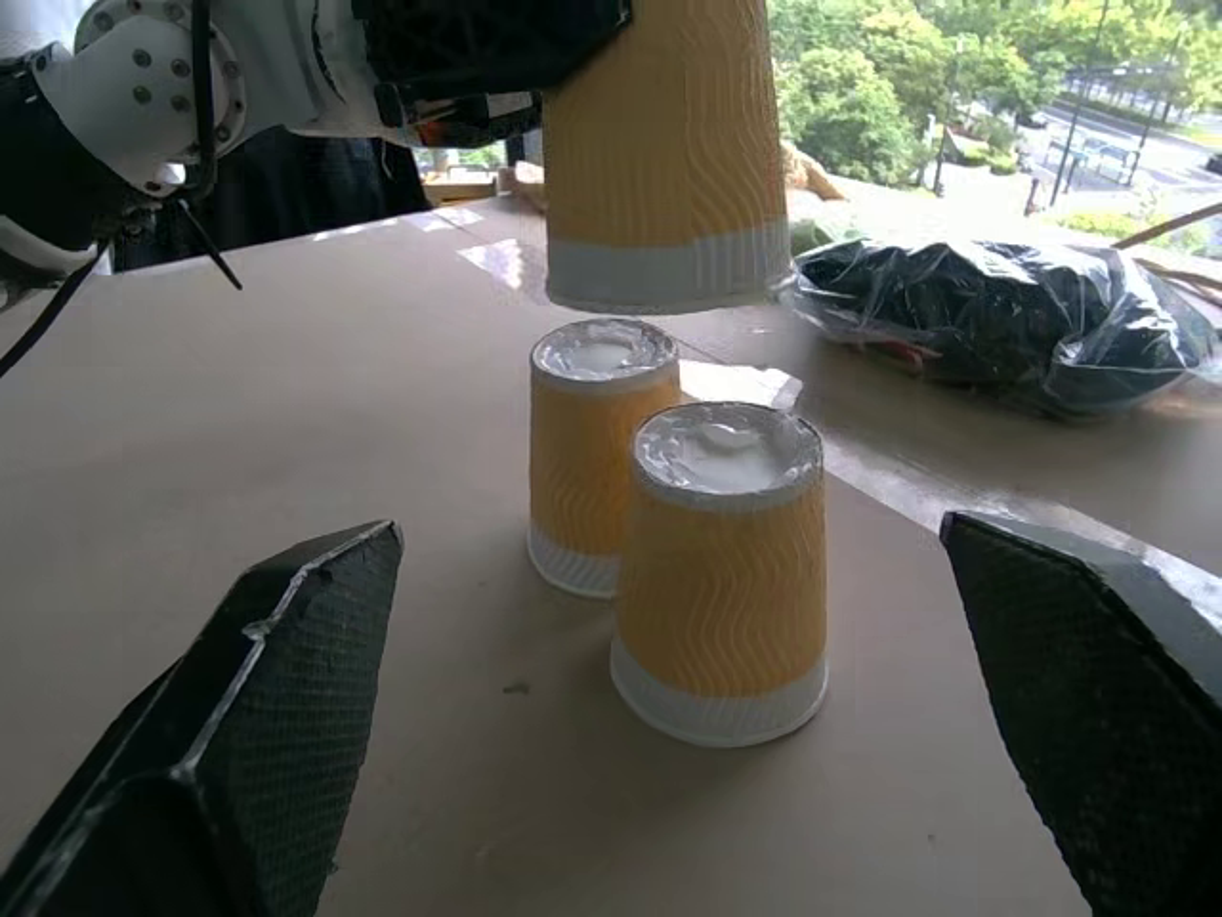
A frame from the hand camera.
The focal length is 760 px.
<question>the cup at (718, 660) broader than 0.02 m
Reply YES or NO.</question>
<answer>YES</answer>
<question>How far off is the cup at (718, 660) from whoever took this picture?</question>
<answer>0.211 m</answer>
<question>How long is the cup at (718, 660) in actual size?</question>
<answer>0.101 m</answer>
